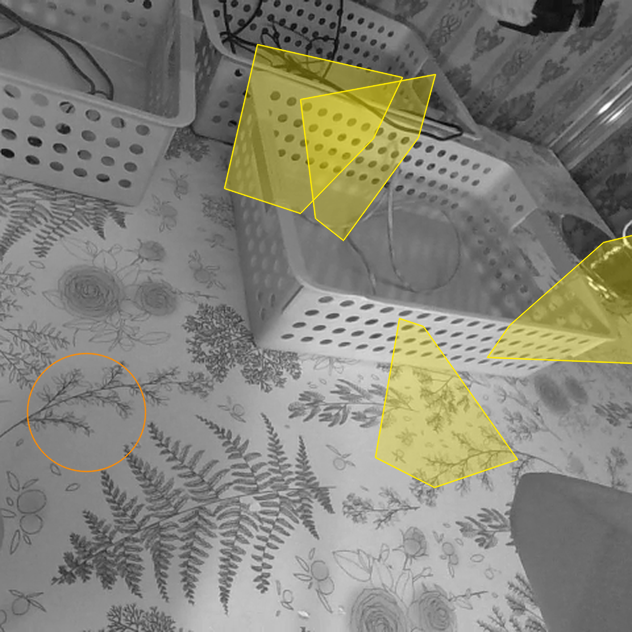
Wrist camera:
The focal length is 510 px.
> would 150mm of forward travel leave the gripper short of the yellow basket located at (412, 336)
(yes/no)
yes
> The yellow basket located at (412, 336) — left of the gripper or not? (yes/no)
no
